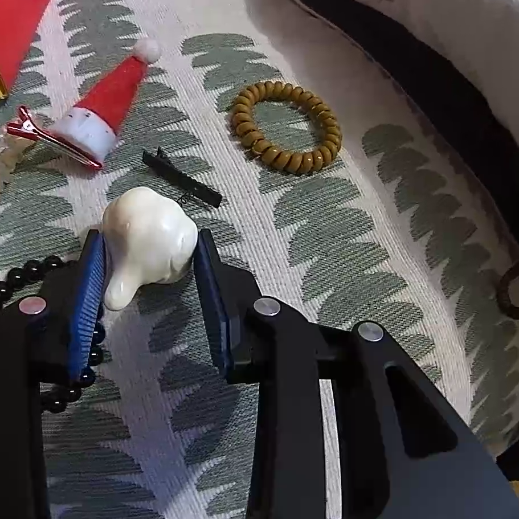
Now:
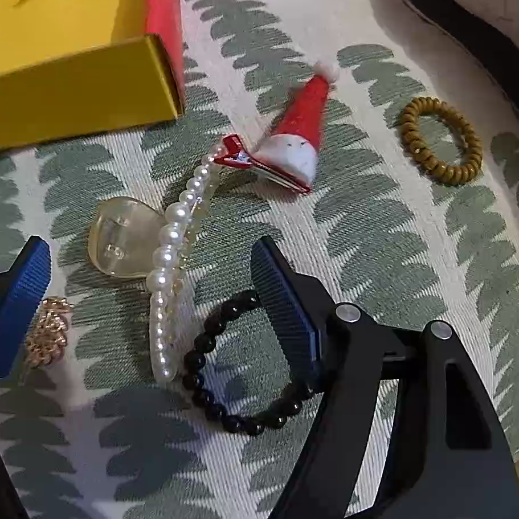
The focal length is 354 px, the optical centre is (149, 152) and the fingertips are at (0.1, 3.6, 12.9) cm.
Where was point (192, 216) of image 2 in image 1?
out of view
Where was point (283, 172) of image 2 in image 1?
[70, 144]
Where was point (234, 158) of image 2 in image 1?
[19, 127]
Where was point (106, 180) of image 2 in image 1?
out of view
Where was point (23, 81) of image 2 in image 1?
out of view
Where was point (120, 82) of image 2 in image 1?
out of view
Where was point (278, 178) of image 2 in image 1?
[67, 150]
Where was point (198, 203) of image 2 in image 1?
out of view
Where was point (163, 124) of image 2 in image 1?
out of view
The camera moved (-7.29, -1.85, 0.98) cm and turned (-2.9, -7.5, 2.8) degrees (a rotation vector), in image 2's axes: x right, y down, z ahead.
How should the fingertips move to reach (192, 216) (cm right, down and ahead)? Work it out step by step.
Same point in image 1: out of view, so can't triangulate
Estimated depth ~ 14.5 cm
Right of the camera = (x - centre x) * depth / focal length = (192 - 149) * 14.5 / 354 = 1.8 cm
Down from the camera = (y - centre y) * depth / focal length = (216 - 152) * 14.5 / 354 = 2.6 cm
From the fingertips = (right, down, depth) - fingertips = (1.8, 2.6, 14.5) - (0.1, 3.6, 12.9) = (1.7, -1.0, 1.6) cm
Would the fingertips close on that exact spot? no
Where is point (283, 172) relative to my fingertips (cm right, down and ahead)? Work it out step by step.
Same point in image 1: (70, 144)
Lens distortion: small
With the camera's turn undone = (70, 144) rotated by (2.9, 7.5, -2.8) degrees = (117, 129)
Parallax in x = 117 - 283 = -166 px
Pixels from centre = 117 - 149 = -32 px
Depth = (focal length * move right - pixels from centre * move ahead) / parallax = (354 * (-7.29) - (-32) * 0.98) / (-166) = (-2580.66 - (-31.36)) / (-166) = -2549.3 / (-166) = 15.4 cm
Right of the camera ~ 6.2 cm
Down from the camera ~ 0.9 cm
From the fingertips = (right, down, depth) - fingertips = (6.2, 0.9, 15.4) - (0.1, 3.6, 12.9) = (6.1, -2.7, 2.5) cm
Would the fingertips close on that exact spot? no
